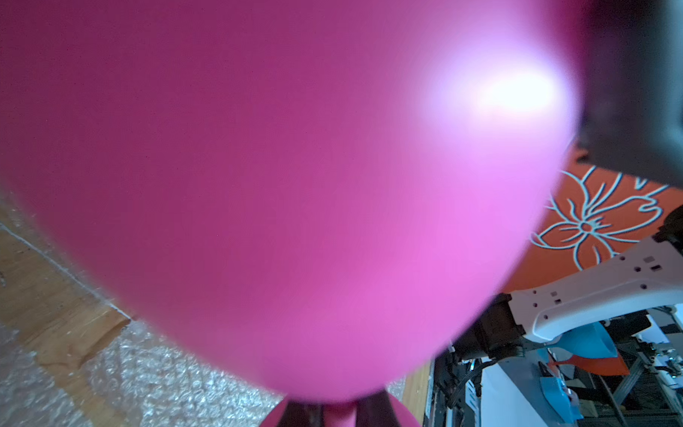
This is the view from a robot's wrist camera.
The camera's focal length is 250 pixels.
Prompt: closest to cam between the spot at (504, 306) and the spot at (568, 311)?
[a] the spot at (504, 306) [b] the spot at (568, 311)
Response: b

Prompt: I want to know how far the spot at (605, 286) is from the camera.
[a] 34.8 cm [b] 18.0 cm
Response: a

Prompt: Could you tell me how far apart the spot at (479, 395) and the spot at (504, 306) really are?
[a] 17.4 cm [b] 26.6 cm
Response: a

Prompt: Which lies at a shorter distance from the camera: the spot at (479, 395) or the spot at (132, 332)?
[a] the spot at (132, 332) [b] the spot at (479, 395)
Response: a

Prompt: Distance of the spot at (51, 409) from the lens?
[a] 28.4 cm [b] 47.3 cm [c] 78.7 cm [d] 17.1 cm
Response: d

